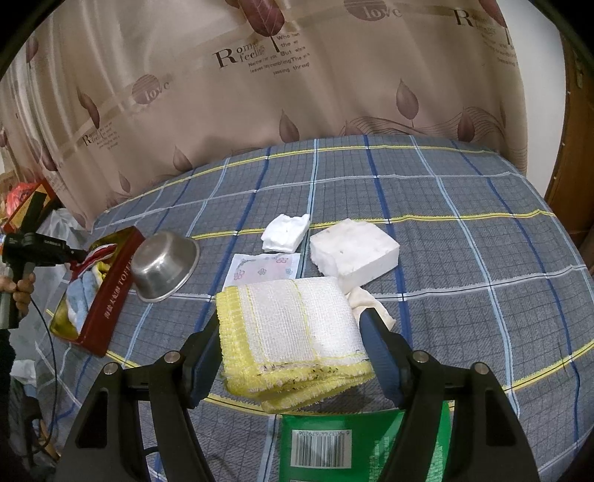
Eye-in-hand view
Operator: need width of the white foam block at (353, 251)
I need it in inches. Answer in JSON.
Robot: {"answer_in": 3.0}
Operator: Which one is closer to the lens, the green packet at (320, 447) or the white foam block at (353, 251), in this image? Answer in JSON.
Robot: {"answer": "green packet"}
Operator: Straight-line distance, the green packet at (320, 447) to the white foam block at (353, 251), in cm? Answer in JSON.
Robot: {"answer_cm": 16.4}
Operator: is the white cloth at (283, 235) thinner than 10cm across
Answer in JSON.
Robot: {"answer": true}
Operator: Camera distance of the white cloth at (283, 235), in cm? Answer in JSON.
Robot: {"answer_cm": 26.4}
